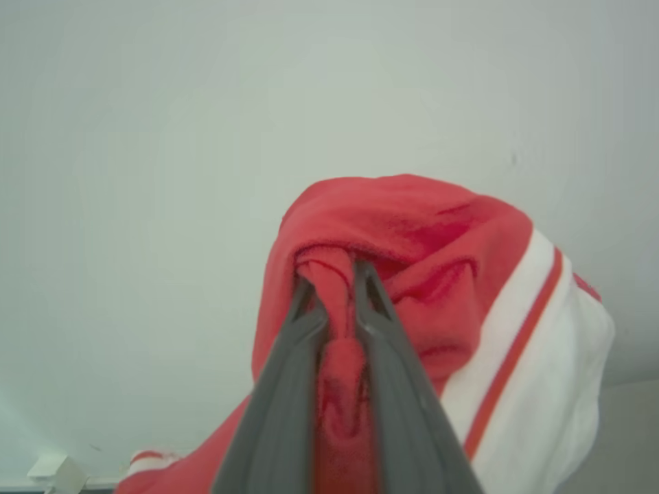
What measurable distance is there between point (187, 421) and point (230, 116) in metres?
0.55

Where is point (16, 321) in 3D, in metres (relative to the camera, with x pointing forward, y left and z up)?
(0.550, 0.544, -0.129)

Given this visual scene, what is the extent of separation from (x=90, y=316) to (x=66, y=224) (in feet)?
0.52

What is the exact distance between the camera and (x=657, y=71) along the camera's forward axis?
1.141 ft

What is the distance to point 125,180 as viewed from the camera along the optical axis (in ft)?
1.44

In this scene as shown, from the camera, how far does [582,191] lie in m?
0.40

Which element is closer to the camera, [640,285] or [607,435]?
[607,435]

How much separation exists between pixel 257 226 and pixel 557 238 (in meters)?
0.39

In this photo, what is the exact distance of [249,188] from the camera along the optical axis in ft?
1.41

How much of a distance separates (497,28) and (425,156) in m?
0.14

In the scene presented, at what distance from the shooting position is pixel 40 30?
0.37m

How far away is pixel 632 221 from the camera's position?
16.12 inches

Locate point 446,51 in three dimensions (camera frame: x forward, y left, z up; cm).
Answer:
(35.9, -12.5, 21.0)

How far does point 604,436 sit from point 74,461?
0.98 m

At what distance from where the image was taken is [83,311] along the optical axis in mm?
527

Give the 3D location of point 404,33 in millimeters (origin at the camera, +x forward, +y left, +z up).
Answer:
(356, -79, 226)

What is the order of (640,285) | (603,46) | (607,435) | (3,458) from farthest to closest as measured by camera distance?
1. (3,458)
2. (640,285)
3. (603,46)
4. (607,435)

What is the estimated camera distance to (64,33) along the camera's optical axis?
374mm

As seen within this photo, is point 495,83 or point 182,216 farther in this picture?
point 182,216

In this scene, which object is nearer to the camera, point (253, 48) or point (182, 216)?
point (253, 48)

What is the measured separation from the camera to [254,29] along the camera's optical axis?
0.36 meters

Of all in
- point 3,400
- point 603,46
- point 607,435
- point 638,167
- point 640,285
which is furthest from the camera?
point 3,400

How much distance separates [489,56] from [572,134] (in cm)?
13.3
